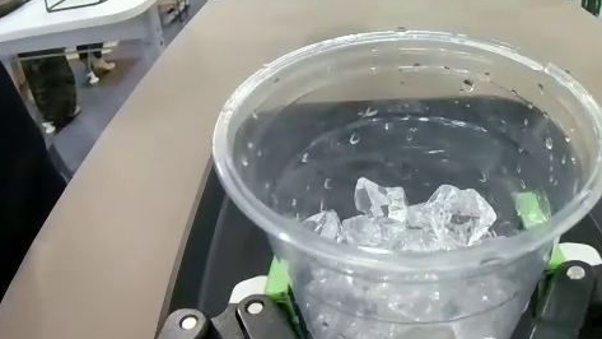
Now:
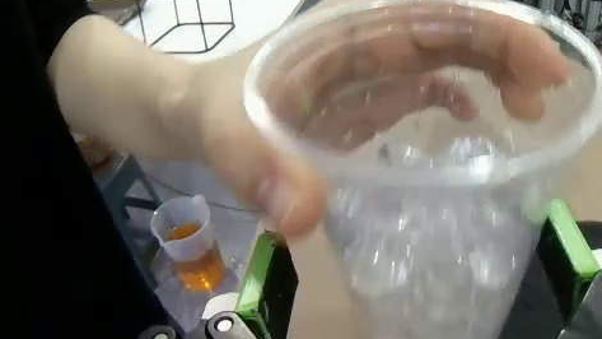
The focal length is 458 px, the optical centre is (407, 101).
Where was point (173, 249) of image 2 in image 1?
hidden
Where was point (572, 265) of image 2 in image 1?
on the gripper
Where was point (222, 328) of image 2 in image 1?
on the gripper
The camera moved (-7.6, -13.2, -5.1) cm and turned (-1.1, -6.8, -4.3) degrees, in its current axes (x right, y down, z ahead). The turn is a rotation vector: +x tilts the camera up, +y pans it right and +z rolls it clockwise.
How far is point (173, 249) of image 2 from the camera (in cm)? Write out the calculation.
In image 1: hidden, so can't triangulate
Depth by eye ≈ 114.6 cm
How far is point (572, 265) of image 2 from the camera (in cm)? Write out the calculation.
In image 1: it moves with the camera, so can't triangulate
Depth by eye ≈ 10.8 cm
